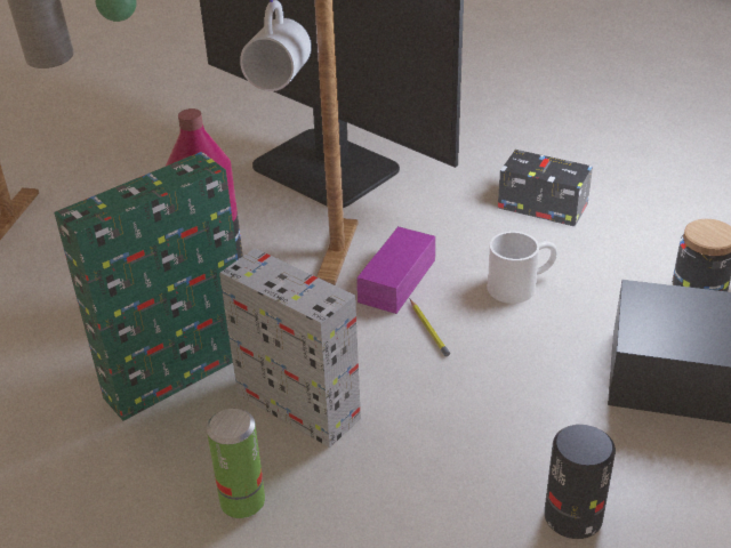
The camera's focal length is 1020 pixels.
Operator: I'd like the distance from the camera to point <619, 381>. Use a full sentence.
Robot: Point <619, 381> is at a depth of 1.27 meters.
Operator: I'd like the distance from the camera to the box seen at <153, 280>. Use a full sentence.
Robot: The box seen at <153, 280> is at a depth of 1.22 meters.
Operator: I'd like the distance from the camera to point <611, 160>. Use a full sentence.
Robot: Point <611, 160> is at a depth of 1.76 meters.
Operator: I'd like the distance from the camera to the monitor seen at <375, 46>. Use a full sentence.
Robot: The monitor seen at <375, 46> is at a depth of 1.53 meters.
Operator: I'd like the distance from the camera to the ball seen at <115, 0>. Use a full sentence.
Robot: The ball seen at <115, 0> is at a depth of 1.35 meters.
